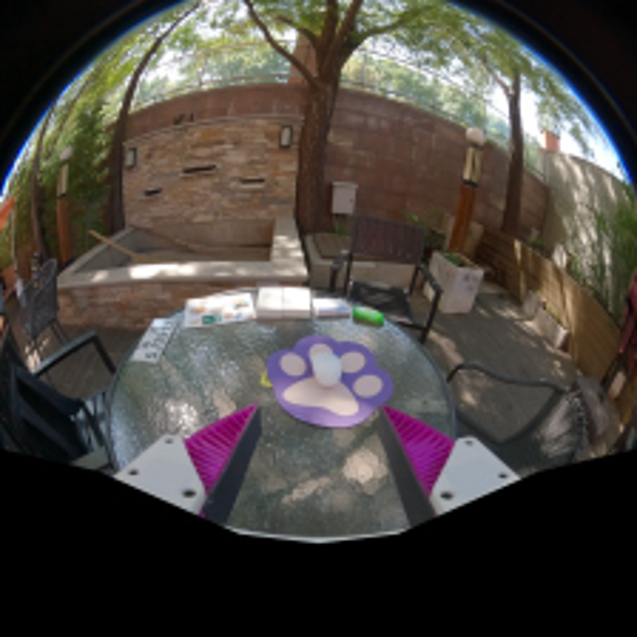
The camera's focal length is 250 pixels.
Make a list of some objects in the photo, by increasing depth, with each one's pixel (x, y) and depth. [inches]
- purple paw-shaped mat: [365, 385]; 20.1 in
- green object: [362, 314]; 28.0 in
- black metal chair: [371, 237]; 60.4 in
- wall lantern: [476, 137]; 68.8 in
- white planter box: [462, 285]; 84.4 in
- lamp post: [462, 223]; 92.4 in
- wall lantern: [285, 140]; 95.5 in
- white electrical box: [342, 194]; 121.3 in

